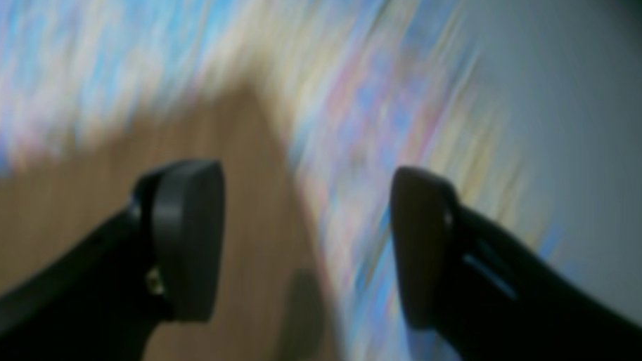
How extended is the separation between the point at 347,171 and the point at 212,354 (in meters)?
0.14

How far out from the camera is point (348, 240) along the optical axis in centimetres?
25.0

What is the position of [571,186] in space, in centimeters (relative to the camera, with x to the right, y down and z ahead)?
(18.9, 0.5, 30.3)

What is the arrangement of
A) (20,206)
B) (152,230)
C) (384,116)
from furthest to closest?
(384,116), (20,206), (152,230)

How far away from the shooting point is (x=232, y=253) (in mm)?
229

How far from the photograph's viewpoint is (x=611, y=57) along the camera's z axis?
373mm

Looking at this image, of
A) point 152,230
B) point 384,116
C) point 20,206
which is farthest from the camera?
point 384,116

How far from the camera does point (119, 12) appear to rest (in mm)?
282

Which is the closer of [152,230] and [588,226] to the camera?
[152,230]

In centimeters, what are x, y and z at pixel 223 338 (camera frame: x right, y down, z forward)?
(-5.5, 8.9, 20.8)

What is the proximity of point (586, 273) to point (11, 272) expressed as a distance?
14.26 inches

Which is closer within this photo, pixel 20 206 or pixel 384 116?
pixel 20 206

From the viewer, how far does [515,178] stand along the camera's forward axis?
29.5cm

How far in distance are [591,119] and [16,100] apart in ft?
1.41

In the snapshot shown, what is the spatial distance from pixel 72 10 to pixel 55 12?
0.01 metres

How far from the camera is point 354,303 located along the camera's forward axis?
0.23 metres

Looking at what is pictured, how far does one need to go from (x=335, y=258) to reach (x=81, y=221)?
154mm

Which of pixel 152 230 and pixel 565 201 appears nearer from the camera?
pixel 152 230

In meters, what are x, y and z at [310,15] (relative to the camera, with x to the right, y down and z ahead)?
(-0.009, -0.132, 0.319)

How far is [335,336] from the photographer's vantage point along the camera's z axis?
223 millimetres

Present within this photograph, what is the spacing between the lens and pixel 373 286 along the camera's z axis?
24.1 cm

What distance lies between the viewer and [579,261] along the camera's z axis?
10.92 inches

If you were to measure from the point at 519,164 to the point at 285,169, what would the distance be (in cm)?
17.8
